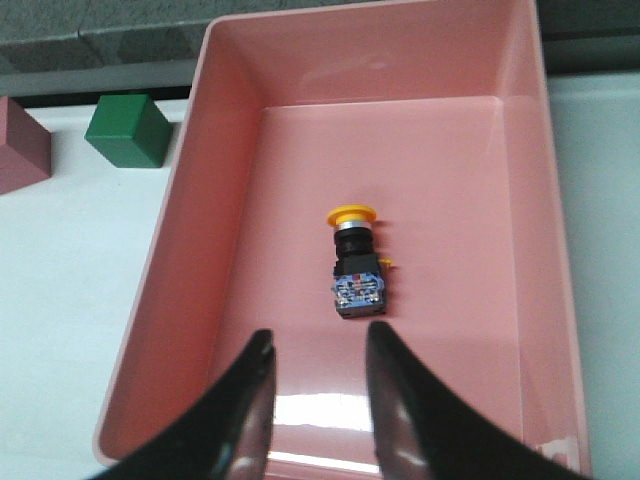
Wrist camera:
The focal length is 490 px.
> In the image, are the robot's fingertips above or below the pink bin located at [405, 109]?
The robot's fingertips appear below the pink bin located at [405, 109] in the image.
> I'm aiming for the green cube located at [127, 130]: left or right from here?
Left, that's it.
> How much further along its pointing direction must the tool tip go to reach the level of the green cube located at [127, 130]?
Around 33.0 centimeters forward.
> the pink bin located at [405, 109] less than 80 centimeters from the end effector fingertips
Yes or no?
yes
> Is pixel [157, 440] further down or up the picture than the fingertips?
Pixel [157, 440] is further down in the picture.
